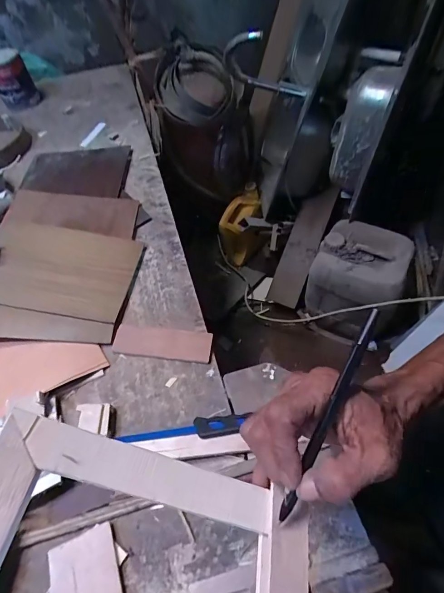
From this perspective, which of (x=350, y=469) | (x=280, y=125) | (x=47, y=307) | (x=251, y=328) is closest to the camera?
(x=350, y=469)

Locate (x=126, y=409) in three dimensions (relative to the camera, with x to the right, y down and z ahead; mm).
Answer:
(-145, 171, 528)

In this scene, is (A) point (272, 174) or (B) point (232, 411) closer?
(B) point (232, 411)

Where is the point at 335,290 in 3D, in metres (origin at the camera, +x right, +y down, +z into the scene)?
(0.375, -0.019, 1.150)

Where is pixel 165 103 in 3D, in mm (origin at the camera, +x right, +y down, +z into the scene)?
(-177, -602, 1090)

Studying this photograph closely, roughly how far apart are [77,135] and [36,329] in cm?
62.1

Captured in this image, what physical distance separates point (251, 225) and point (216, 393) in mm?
884

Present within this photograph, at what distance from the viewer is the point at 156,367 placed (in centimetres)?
56.1

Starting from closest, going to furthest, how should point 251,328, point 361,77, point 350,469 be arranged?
1. point 350,469
2. point 361,77
3. point 251,328

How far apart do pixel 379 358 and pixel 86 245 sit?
1.054 metres

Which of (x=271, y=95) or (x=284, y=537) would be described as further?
(x=271, y=95)

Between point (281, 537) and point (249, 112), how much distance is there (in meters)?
1.257

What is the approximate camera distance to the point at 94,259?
66.4 cm

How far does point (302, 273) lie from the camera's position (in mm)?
1366

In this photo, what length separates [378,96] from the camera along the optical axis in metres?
0.943

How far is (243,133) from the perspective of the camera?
129.8 cm

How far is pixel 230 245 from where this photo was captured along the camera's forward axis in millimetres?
1469

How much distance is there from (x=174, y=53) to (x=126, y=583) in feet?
4.189

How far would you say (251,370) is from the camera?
0.545m

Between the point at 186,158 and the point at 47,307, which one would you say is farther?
the point at 186,158

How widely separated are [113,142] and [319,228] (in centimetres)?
74.1

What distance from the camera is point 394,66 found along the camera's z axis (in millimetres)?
959

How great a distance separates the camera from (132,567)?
0.410 meters
